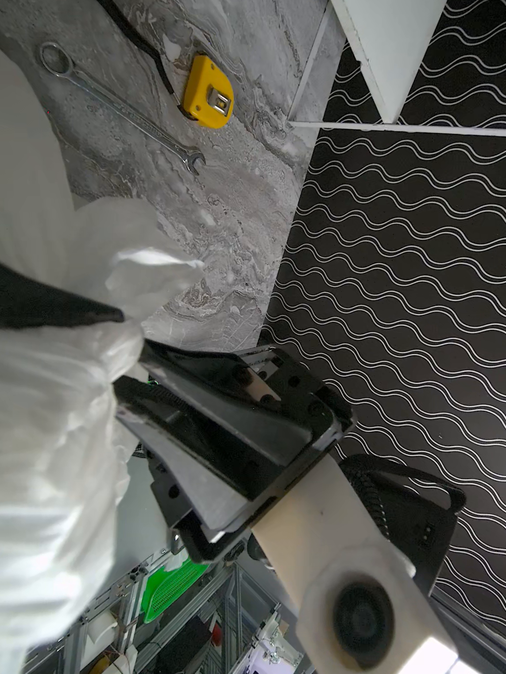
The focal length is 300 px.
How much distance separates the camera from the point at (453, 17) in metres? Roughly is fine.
0.44m
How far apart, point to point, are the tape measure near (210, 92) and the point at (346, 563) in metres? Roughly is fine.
0.43m
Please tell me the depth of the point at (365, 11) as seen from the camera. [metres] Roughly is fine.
0.26m
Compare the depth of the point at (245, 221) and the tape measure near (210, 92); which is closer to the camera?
The tape measure near (210, 92)
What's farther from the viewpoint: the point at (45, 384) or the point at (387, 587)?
The point at (387, 587)
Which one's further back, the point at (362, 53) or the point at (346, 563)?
The point at (362, 53)
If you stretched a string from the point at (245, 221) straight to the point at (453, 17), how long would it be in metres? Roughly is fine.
0.44m
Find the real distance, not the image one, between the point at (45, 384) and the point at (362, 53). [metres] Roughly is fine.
0.39m
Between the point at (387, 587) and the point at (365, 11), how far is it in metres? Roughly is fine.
0.41m
